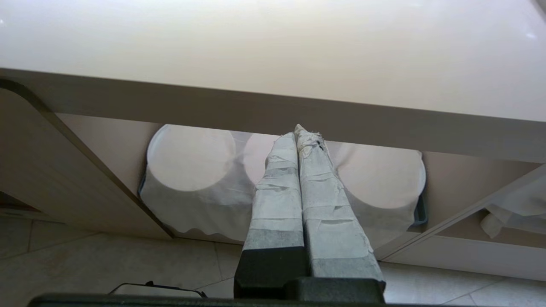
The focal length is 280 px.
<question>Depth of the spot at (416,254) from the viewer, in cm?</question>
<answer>94.0</answer>
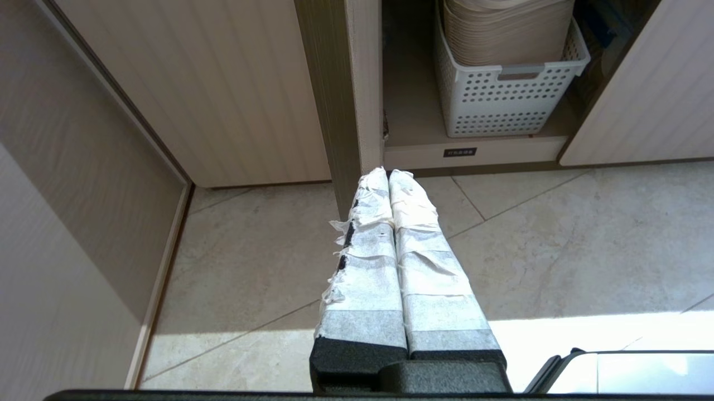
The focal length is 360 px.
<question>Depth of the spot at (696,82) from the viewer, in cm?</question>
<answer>61.8</answer>
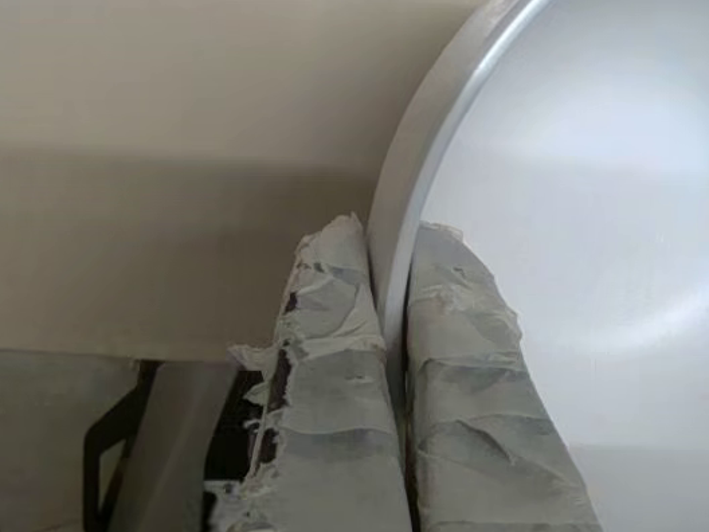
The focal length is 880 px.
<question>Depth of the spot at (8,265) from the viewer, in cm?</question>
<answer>20.5</answer>
